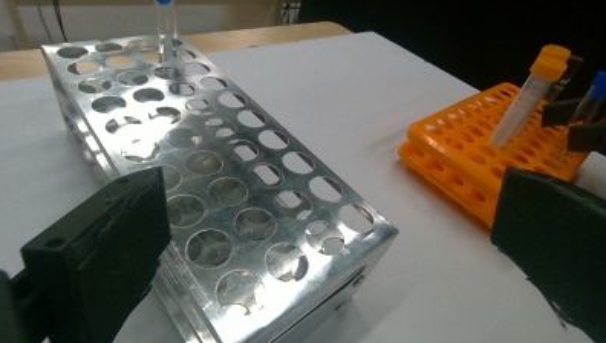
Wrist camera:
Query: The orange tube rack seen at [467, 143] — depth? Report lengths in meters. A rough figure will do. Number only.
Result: 0.30
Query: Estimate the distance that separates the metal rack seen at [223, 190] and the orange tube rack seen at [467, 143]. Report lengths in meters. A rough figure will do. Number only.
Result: 0.24
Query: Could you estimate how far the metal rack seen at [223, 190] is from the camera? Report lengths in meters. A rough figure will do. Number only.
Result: 0.16
